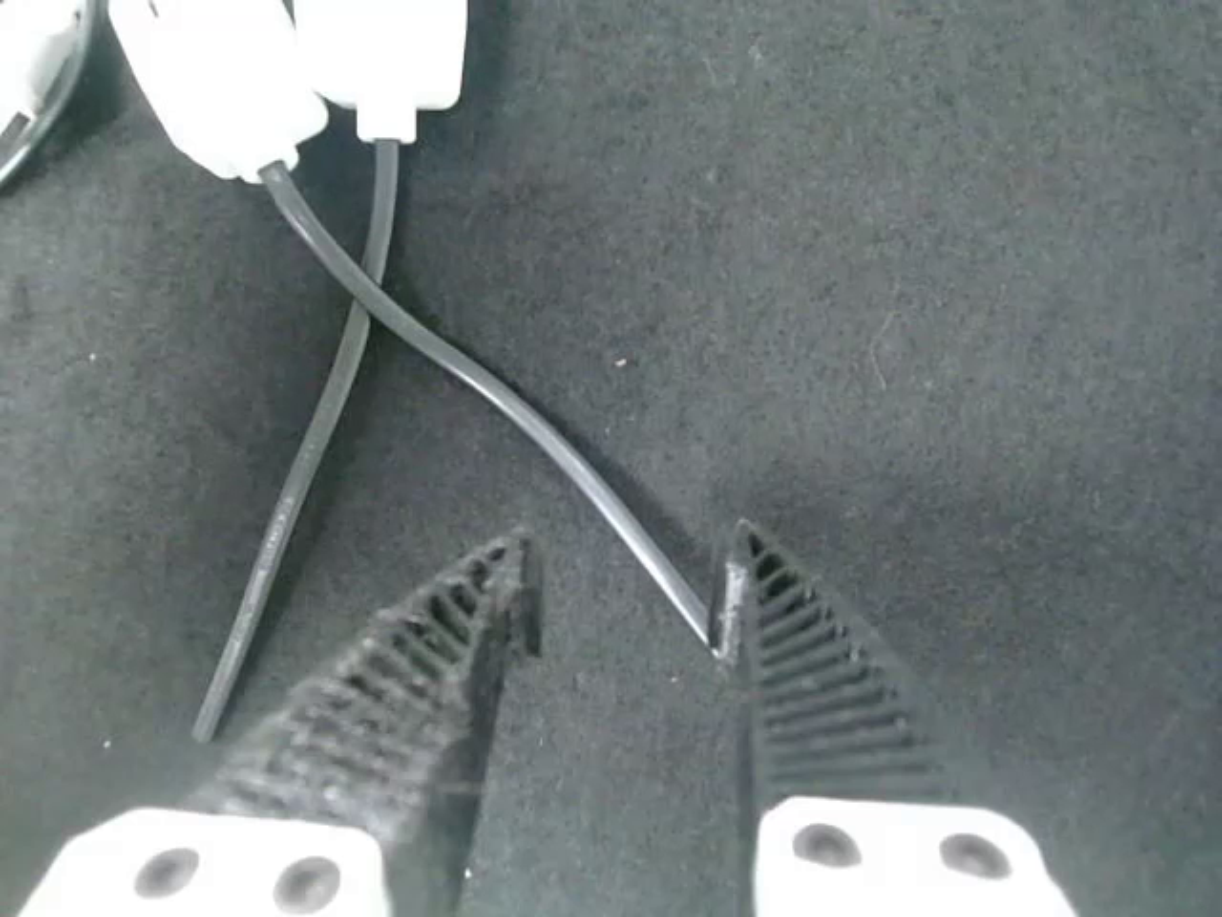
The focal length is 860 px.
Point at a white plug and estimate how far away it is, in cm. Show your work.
Pixel: (384, 58)
Edge pixels: (310, 71), (461, 71)
Size in the image = 461 - 310 = 151 px
Real size ≈ 2.9 cm
Depth = focal length × real size / size in the image = 860 × 2.9 / 151 = 16.5 cm
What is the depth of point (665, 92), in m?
0.17
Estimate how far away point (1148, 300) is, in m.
0.16
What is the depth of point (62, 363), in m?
0.19
